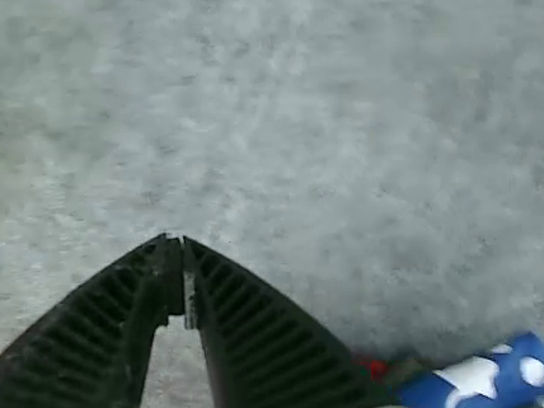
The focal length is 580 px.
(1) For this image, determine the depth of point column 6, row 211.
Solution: Close to 9.3 inches.
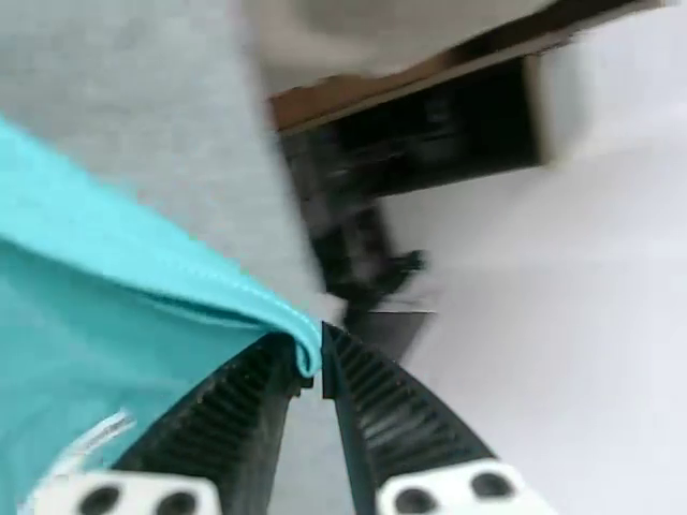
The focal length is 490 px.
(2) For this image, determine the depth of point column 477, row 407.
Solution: Close to 27.3 inches.
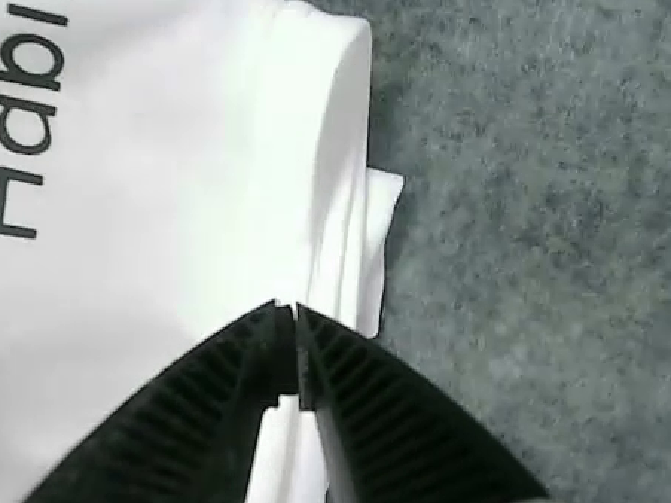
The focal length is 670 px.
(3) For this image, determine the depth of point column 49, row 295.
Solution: Close to 6.8 inches.
